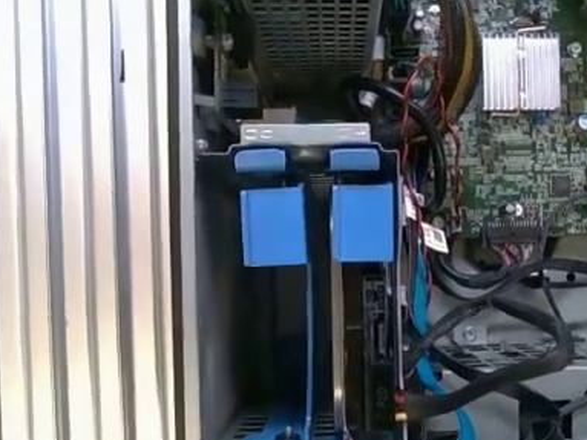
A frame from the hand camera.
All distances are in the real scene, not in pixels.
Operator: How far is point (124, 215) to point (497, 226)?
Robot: about 217 millimeters
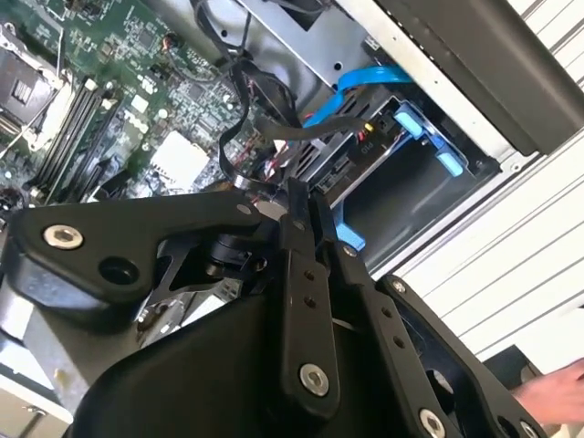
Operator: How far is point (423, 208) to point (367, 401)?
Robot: about 176 millimeters
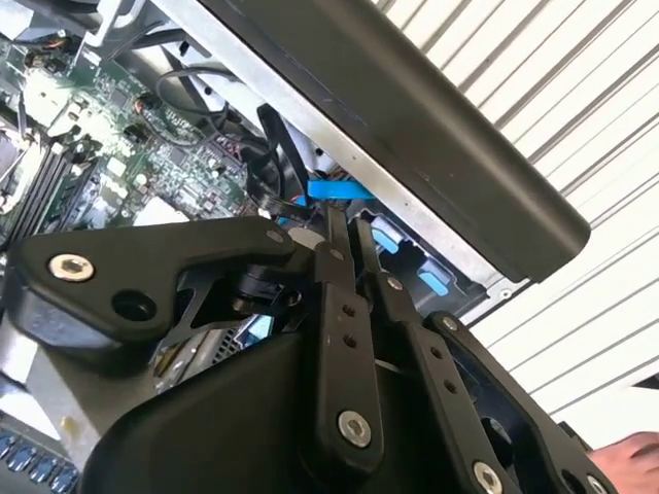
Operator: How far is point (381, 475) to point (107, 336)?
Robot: about 51 millimeters
